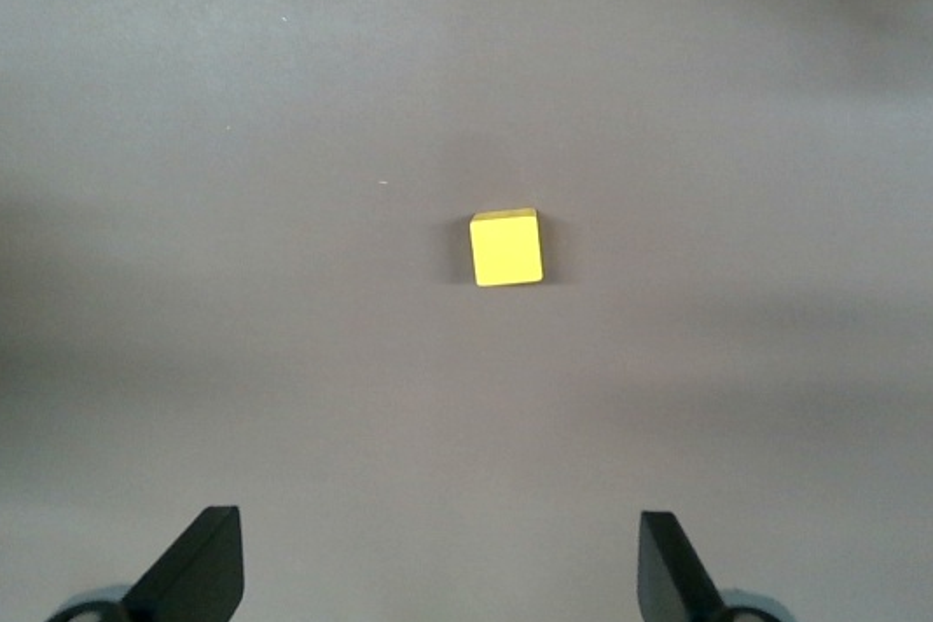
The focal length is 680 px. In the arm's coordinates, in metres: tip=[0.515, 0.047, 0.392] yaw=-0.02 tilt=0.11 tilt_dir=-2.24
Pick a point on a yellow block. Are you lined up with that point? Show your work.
Yellow block: pixel (505, 236)
Spot straight below the gripper: (502, 268)
Gap right in the image ≈ 0.003 m
Gap up in the image ≈ 0.024 m
Image right, in the arm's axes = (cos(yaw), sin(yaw)) = (cos(-0.02), sin(-0.02)) = (1.000, -0.020)
Image up, in the arm's axes = (-sin(yaw), cos(yaw)) = (0.020, 1.000)
Move = gap right · image right + gap up · image up = 0.003 · (1.000, -0.020) + 0.024 · (0.020, 1.000) = (0.003, 0.024) m
New position = tip + move = (0.515, 0.047) + (0.003, 0.024) = (0.518, 0.071) m
Length of the move = √(0.003² + 0.024²) = 0.024 m
Lined up (within 0.02 m)? 0.024 ≥ 0.02, so no
